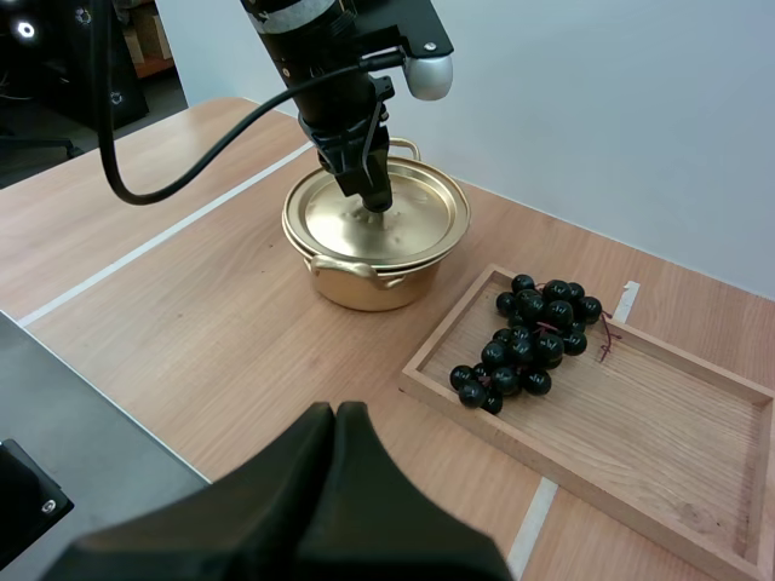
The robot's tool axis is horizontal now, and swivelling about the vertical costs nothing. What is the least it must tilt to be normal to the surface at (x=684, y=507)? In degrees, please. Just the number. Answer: 90
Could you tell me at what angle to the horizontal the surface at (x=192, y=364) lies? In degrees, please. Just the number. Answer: 0
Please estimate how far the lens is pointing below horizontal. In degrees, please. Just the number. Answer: 46
